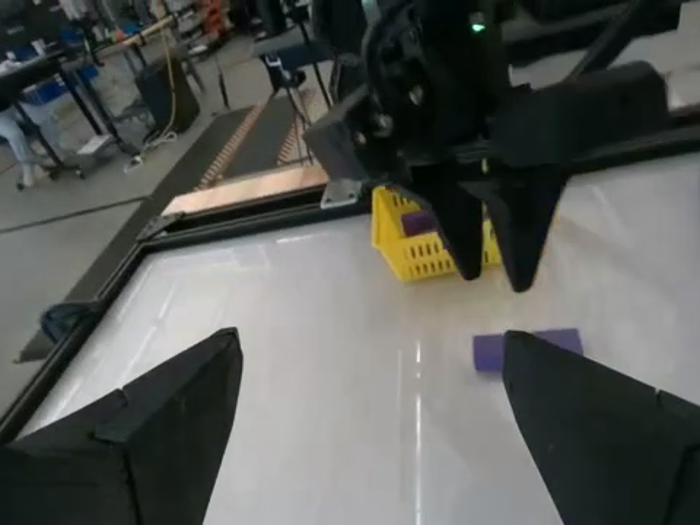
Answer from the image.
The z-distance from the camera to the spot at pixel (181,416) is 0.072 meters.
In camera coordinates, the spot at pixel (290,295) has a depth of 0.506 meters.
Between the spot at pixel (213,169) and the spot at pixel (290,295), the distance is 3.033 meters.
The straight-line distance between the spot at pixel (410,196) and the spot at pixel (181,416) is 0.236 meters.
The spot at pixel (137,75) is at a depth of 4.061 meters.
